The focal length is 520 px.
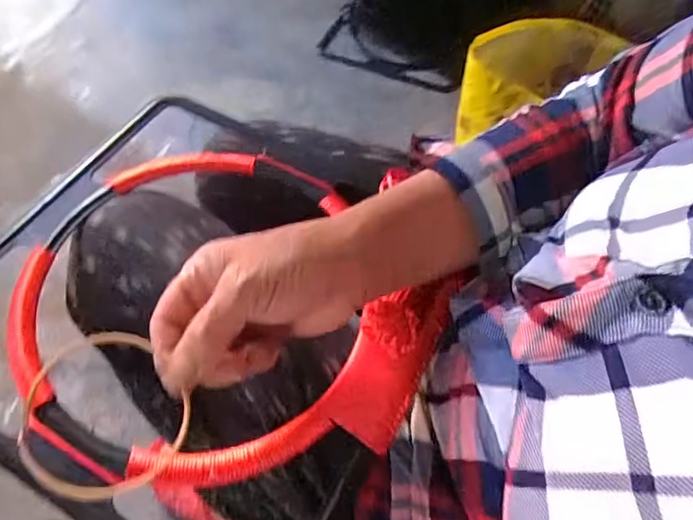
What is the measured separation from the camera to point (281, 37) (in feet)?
4.121

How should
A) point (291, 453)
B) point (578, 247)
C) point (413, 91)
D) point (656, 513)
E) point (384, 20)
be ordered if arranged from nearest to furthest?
point (656, 513) < point (578, 247) < point (291, 453) < point (413, 91) < point (384, 20)

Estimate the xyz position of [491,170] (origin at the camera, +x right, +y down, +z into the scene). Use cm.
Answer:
(8.9, -5.5, 32.6)

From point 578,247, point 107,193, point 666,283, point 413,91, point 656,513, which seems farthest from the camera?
point 413,91

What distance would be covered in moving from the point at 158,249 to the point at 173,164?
0.288 ft

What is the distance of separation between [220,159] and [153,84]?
953 millimetres

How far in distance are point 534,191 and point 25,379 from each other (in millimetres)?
362

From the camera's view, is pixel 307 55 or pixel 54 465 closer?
pixel 54 465

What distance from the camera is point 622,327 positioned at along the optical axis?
0.235 metres

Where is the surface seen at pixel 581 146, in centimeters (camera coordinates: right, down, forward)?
(14.5, -7.1, 33.2)

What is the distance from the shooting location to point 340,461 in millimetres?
331

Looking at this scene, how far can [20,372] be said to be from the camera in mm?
337

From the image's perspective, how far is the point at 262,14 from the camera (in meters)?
1.193

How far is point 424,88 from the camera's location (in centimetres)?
105.6

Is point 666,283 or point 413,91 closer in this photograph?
point 666,283

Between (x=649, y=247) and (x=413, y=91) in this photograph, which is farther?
(x=413, y=91)

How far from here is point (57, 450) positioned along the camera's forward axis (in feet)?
1.016

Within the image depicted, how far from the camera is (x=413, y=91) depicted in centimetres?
105.7

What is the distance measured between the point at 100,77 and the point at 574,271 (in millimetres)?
1253

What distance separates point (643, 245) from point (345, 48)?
38.43 inches

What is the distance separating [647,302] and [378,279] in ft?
0.455

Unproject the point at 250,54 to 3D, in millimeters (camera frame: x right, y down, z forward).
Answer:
(-244, -516, 1284)

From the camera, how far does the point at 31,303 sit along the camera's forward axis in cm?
36.4
